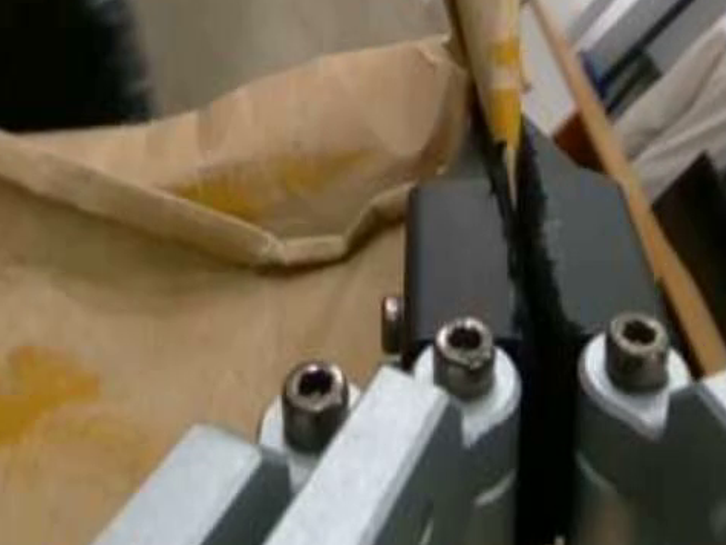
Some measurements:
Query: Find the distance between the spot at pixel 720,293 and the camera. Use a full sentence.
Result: The camera is separated from the spot at pixel 720,293 by 70.3 inches.
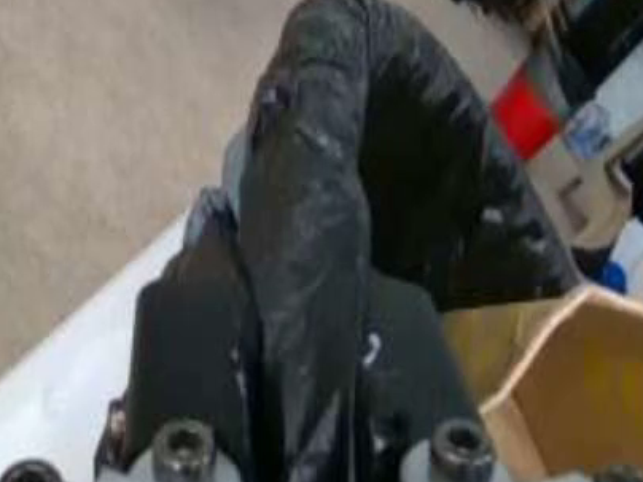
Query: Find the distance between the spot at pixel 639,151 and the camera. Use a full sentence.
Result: The camera is separated from the spot at pixel 639,151 by 103.2 inches.
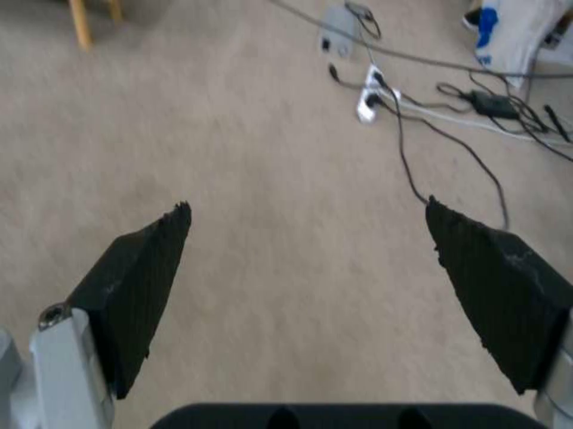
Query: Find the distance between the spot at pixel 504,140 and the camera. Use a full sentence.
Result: The camera is separated from the spot at pixel 504,140 by 39.3 inches.
